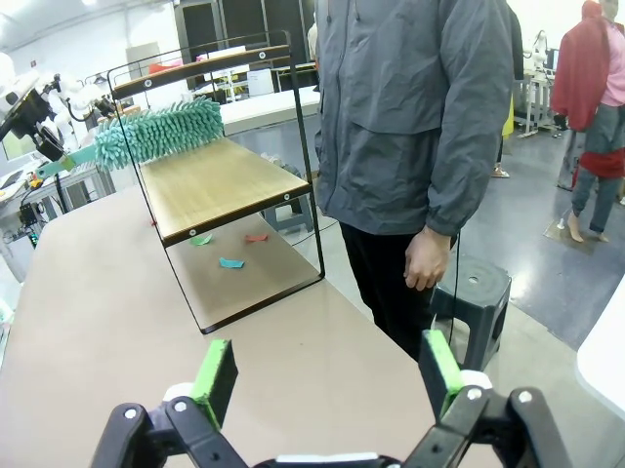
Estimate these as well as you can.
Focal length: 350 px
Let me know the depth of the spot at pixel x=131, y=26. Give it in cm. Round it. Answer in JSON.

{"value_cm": 454}

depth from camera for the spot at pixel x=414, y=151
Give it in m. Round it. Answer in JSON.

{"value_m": 0.56}

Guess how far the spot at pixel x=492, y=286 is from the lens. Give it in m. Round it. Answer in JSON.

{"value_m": 1.09}

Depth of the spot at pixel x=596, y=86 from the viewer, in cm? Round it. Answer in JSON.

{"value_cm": 123}

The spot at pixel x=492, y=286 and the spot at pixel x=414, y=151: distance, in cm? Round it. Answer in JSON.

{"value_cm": 75}

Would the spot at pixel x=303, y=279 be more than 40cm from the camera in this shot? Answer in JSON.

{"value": true}

